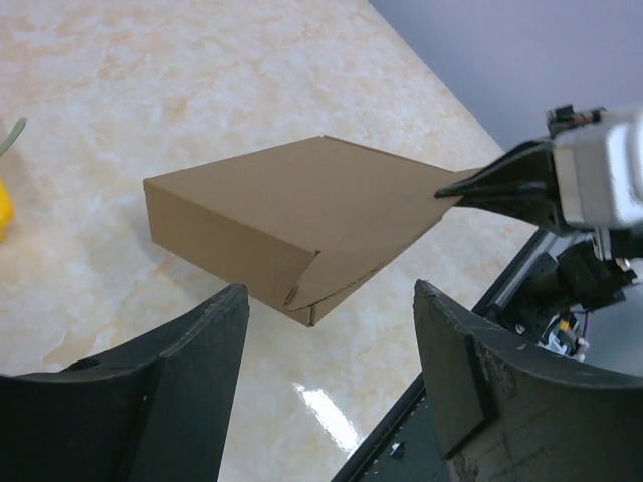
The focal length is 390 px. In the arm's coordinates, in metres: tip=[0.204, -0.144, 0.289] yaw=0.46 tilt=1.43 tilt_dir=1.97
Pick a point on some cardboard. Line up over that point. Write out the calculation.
Cardboard: pixel (297, 221)
Where the gripper would land: (219, 403)
Offset right in the image ≈ 0.015 m
Offset up in the image ≈ 0.098 m
Image right, in the arm's axes = (cos(yaw), sin(yaw)) = (cos(0.46), sin(0.46)) = (0.896, 0.444)
Image up, in the arm's axes = (-sin(yaw), cos(yaw)) = (-0.444, 0.896)
Move = offset right × image right + offset up × image up = 0.015 × (0.896, 0.444) + 0.098 × (-0.444, 0.896) = (-0.030, 0.094) m
Goal = tip + move = (0.204, -0.144) + (-0.030, 0.094) = (0.174, -0.050) m
Distance to move = √((-0.030)² + 0.094²) = 0.099 m
Already lined up (within 0.02 m)? 0.099 ≥ 0.02, so no
